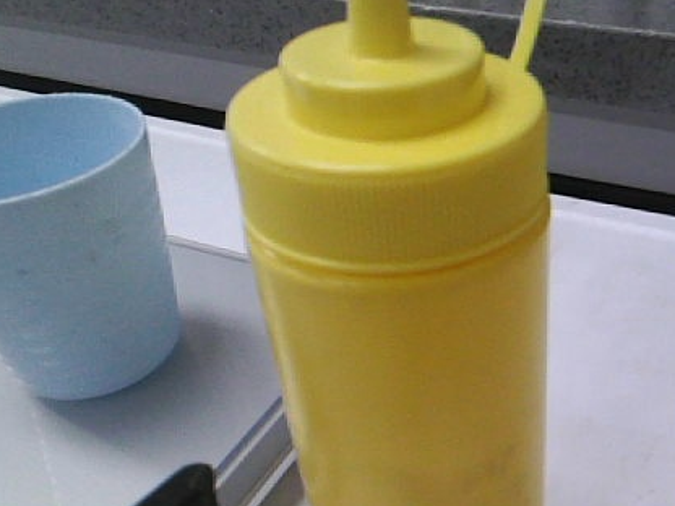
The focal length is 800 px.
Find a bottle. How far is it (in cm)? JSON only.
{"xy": [388, 150], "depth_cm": 13.5}
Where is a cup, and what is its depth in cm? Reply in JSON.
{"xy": [54, 240], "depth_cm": 22.3}
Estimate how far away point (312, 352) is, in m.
0.154
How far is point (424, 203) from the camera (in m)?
0.134
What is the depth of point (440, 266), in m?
0.141
